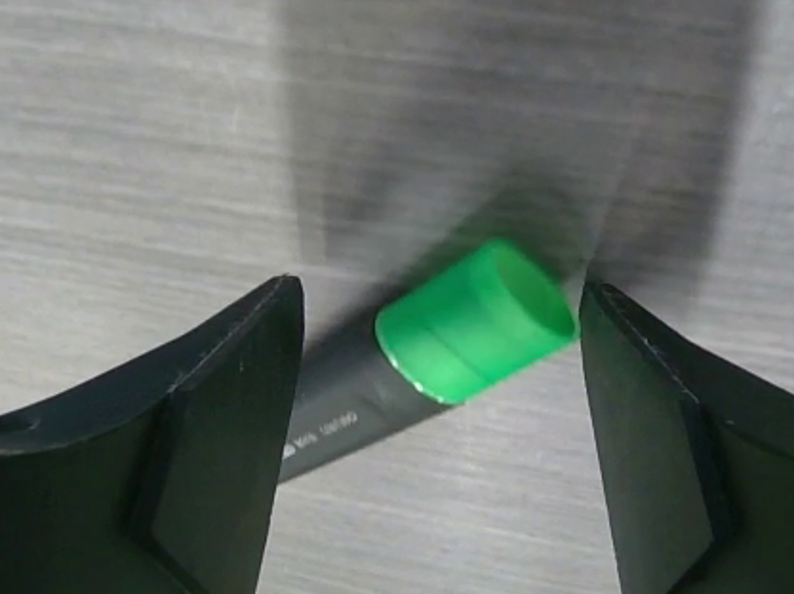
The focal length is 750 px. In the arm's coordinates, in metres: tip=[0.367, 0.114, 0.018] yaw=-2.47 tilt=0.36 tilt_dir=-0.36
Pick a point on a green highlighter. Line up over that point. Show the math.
Green highlighter: pixel (494, 315)
Where the gripper would land: (438, 294)
Offset right in the picture ≈ 0.012 m
Offset up in the picture ≈ 0.004 m
Picture right, in the arm's axes = (cos(yaw), sin(yaw)) = (cos(-2.47), sin(-2.47)) = (-0.783, -0.622)
Picture up, in the arm's axes = (-sin(yaw), cos(yaw)) = (0.622, -0.783)
Move = offset right × picture right + offset up × picture up = 0.012 × (-0.783, -0.622) + 0.004 × (0.622, -0.783) = (-0.007, -0.011) m
New position = tip + move = (0.367, 0.114) + (-0.007, -0.011) = (0.360, 0.103) m
Length of the move = √((-0.007)² + (-0.011)²) = 0.013 m
Lined up to begin with (within 0.02 m)? 0.013 < 0.02, so yes
